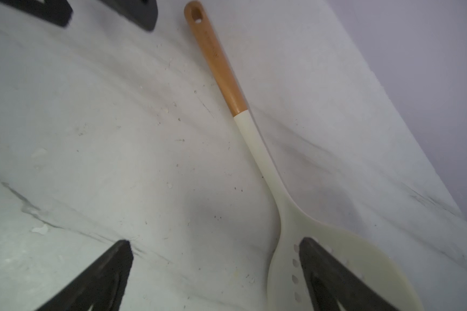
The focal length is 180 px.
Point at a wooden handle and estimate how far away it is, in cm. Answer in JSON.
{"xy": [197, 18], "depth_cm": 19.6}
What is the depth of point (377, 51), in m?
0.28
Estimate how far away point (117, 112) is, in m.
0.17
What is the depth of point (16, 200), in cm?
13.6
